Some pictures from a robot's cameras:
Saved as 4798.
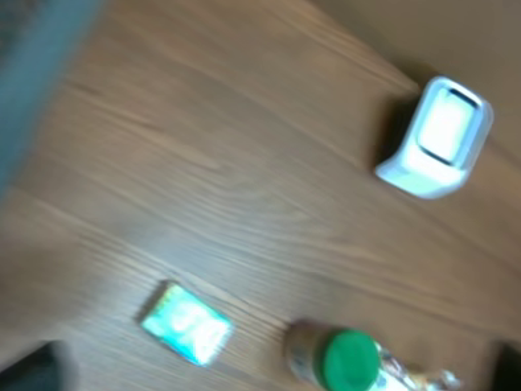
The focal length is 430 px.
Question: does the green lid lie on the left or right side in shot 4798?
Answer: Right.

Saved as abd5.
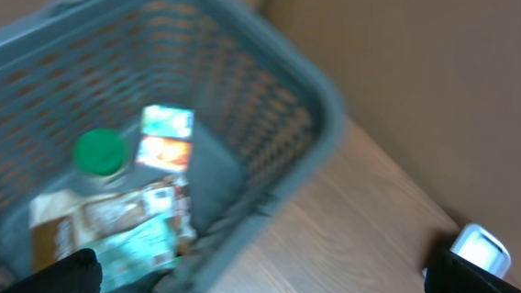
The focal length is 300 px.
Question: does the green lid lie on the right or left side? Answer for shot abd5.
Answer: Left.

